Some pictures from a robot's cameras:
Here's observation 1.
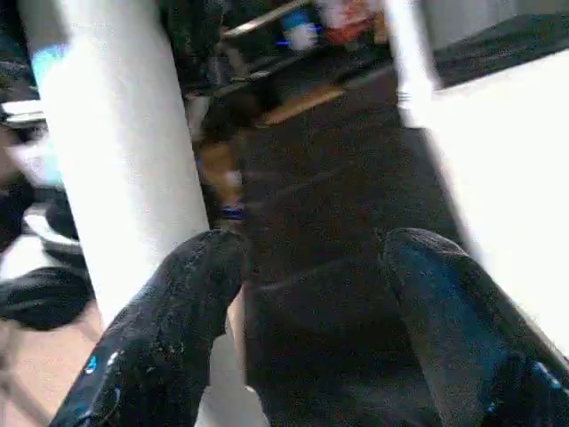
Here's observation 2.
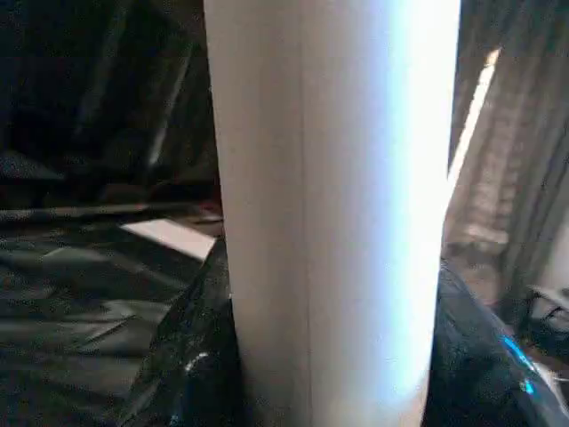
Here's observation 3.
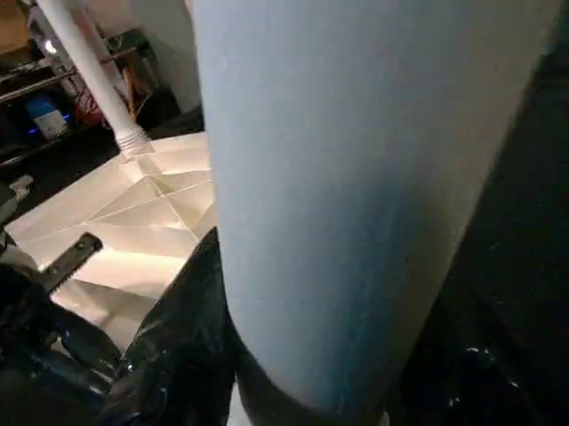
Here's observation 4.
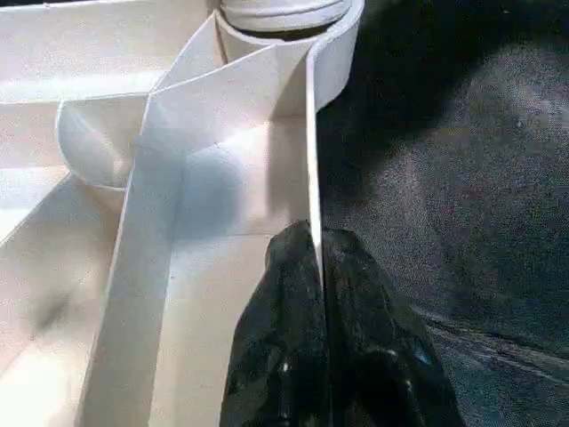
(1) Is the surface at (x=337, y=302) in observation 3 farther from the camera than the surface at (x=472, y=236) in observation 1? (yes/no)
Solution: no
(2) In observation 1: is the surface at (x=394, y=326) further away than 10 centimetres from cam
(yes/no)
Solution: yes
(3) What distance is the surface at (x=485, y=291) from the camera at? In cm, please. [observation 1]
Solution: 7.1 centimetres
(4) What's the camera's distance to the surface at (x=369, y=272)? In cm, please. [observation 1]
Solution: 31.0 centimetres
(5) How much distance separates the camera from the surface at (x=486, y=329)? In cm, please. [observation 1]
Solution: 6.5 centimetres
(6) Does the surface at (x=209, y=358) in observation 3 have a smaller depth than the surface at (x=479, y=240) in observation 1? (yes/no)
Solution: yes
